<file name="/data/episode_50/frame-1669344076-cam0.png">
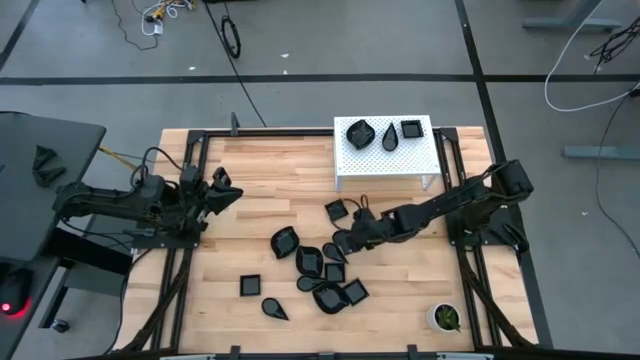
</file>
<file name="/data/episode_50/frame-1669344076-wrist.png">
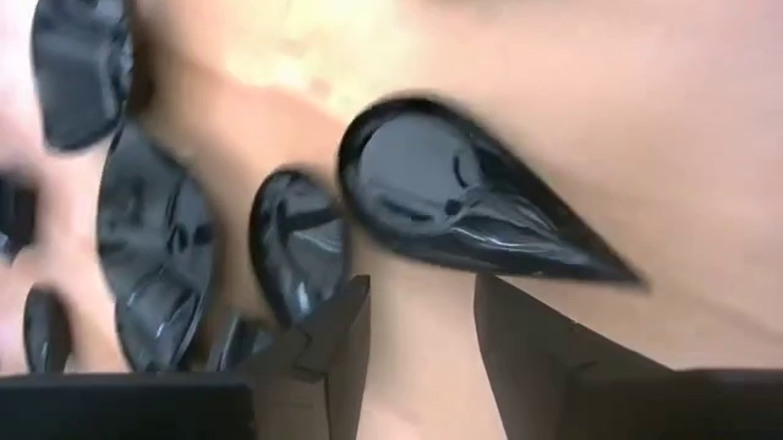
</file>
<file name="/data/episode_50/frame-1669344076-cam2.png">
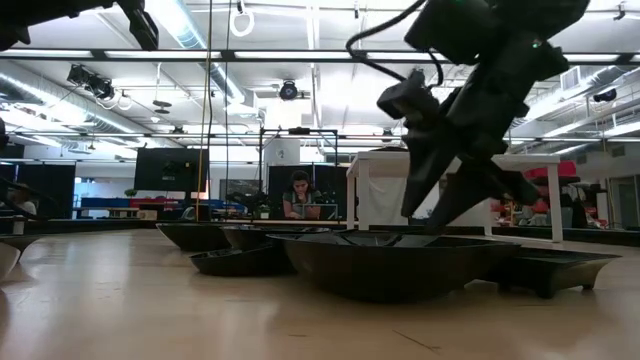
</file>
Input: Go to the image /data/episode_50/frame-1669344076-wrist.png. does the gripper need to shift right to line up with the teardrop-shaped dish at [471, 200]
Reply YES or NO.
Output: YES
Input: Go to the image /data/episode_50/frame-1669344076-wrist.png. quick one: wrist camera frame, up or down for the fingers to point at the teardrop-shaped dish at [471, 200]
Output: up
